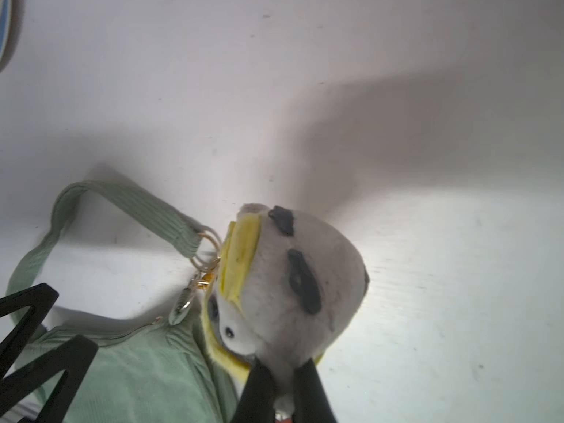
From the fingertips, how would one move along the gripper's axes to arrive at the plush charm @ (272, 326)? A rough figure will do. left by 3 millimeters / up by 28 millimeters / back by 13 millimeters
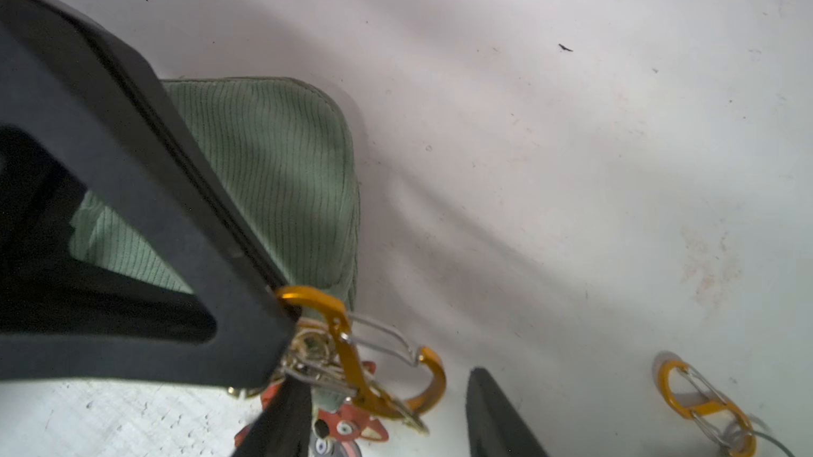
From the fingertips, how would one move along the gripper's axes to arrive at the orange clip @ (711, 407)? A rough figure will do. right by 167 millimeters / down by 92 millimeters / forward by 57 millimeters
